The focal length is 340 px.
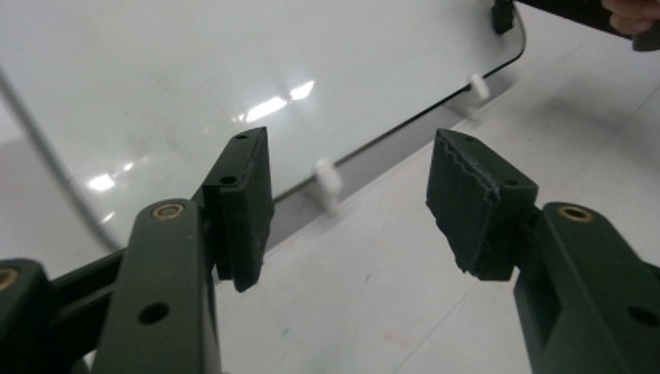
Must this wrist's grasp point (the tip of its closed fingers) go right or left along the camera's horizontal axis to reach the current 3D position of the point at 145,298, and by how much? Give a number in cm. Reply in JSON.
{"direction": "left", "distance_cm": 3.5}

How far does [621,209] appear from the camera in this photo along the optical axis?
0.814 feet

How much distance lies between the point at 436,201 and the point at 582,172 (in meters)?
0.234

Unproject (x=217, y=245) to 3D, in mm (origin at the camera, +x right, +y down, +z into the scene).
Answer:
(-28, 14, 84)

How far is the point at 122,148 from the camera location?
163 millimetres

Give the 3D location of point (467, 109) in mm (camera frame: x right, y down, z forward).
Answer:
(125, -71, 306)

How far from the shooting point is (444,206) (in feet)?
0.348

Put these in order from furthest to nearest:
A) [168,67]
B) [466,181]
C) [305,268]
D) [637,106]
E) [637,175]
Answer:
1. [637,106]
2. [637,175]
3. [305,268]
4. [168,67]
5. [466,181]

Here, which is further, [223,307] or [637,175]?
[637,175]

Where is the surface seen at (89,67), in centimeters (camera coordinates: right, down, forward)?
(-11.6, -5.7, 16.1)

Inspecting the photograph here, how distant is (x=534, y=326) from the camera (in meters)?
0.072

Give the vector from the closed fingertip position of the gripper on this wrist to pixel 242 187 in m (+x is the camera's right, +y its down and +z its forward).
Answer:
(-0.025, 0.005, -0.028)

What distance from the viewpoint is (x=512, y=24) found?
324 millimetres

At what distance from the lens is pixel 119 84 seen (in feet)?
0.545

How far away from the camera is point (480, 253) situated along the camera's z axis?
0.288 ft

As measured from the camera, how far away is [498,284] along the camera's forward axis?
0.201 metres

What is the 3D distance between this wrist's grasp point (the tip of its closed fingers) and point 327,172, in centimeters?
10.0

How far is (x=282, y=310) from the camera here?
0.184 metres

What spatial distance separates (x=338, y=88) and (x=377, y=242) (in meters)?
0.105

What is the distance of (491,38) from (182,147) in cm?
28.9

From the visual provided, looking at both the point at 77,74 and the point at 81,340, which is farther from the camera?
the point at 77,74

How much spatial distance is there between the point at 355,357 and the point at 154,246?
0.447 ft

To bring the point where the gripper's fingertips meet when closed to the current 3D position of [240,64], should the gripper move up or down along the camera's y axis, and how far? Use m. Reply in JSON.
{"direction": "up", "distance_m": 0.067}

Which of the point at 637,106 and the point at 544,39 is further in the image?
the point at 544,39

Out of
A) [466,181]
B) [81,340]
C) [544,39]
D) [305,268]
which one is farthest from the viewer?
[544,39]

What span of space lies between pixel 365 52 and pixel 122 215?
0.185 metres

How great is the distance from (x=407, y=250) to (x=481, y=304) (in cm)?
5.2
